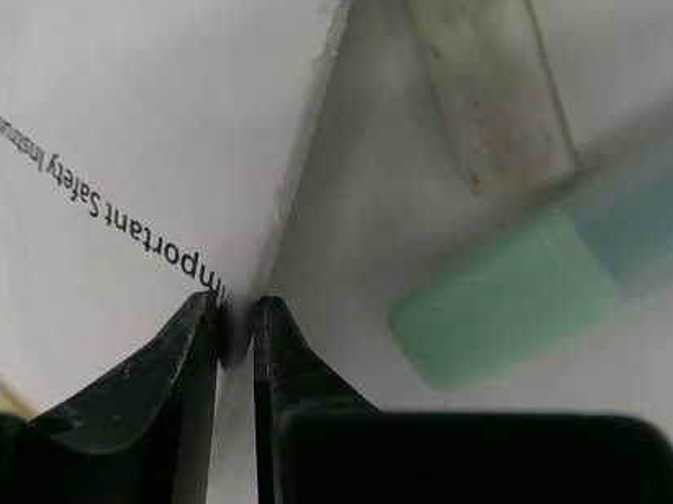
Depth-wise, the worn white eraser at (485, 69) or point (302, 128): which comes first?
=> worn white eraser at (485, 69)
Using depth, how far is the green highlighter at (601, 234) from the worn white eraser at (485, 69) (inches)? Just the number.
=> 1.5
I want to know how far the green highlighter at (601, 234) is from the camera. [inches] Just the number.
=> 4.7
